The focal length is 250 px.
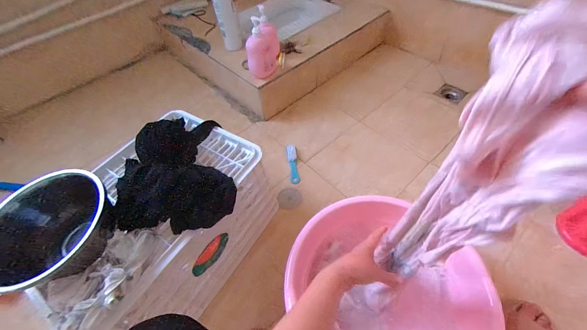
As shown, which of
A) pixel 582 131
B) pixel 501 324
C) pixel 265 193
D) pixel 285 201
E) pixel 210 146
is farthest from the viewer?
pixel 285 201

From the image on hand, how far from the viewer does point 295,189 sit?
84.3 centimetres

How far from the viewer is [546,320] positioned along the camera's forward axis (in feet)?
1.768

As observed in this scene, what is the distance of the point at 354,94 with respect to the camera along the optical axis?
1114 millimetres

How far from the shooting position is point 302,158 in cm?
94.5

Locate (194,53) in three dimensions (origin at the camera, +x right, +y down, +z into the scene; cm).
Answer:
(-50.9, -57.4, 130.8)

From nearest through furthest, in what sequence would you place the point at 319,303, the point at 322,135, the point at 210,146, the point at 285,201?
the point at 319,303, the point at 210,146, the point at 285,201, the point at 322,135

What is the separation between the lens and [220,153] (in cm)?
62.0

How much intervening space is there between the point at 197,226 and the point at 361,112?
0.808 m

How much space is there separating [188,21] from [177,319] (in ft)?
4.812

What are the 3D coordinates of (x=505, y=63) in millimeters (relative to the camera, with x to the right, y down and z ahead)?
(127, -61, 152)

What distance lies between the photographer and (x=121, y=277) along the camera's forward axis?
401 millimetres

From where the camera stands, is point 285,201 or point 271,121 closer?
point 285,201

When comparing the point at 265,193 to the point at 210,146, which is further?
the point at 265,193

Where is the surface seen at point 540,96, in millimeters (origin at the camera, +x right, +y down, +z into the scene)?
(138, -38, 141)

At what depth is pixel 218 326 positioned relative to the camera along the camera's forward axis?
667mm

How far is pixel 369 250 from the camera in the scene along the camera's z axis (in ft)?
1.360

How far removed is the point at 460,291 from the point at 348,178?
43.7cm

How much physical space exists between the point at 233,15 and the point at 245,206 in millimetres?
817

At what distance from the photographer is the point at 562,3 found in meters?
0.135

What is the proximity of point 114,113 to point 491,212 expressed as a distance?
122.5 cm

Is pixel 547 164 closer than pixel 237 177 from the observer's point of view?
Yes

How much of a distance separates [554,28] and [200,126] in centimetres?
62.7
